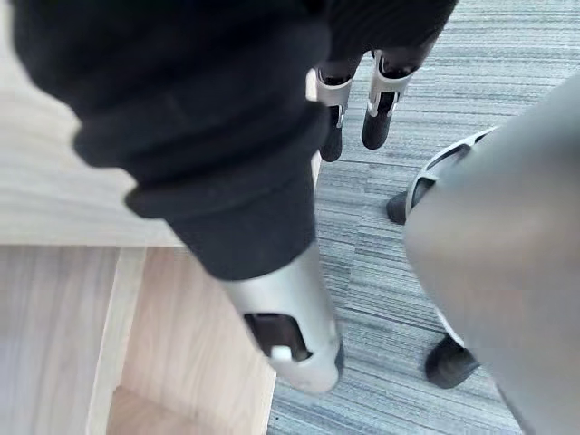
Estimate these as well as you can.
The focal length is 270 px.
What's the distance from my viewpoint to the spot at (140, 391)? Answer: About 59.0 centimetres
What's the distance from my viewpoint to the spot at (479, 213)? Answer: About 14.3 centimetres
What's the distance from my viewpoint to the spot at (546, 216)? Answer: About 11.3 centimetres
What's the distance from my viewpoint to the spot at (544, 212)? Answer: About 11.4 centimetres
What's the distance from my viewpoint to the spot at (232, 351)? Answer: About 55.0 centimetres
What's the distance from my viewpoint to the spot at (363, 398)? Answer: About 54.3 centimetres
